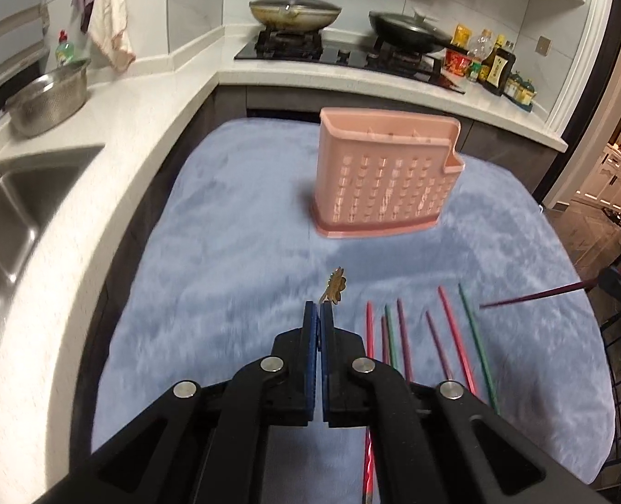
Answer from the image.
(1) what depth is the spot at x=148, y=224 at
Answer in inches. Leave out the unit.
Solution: 15.7
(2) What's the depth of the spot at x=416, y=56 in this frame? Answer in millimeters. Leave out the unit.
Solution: 809
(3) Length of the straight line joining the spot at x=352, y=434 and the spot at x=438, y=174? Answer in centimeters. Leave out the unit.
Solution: 29.7
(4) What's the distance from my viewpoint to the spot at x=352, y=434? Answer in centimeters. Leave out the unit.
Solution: 21.8
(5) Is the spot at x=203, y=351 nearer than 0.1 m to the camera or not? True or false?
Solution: false
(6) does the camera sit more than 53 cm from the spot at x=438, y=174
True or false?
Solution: false
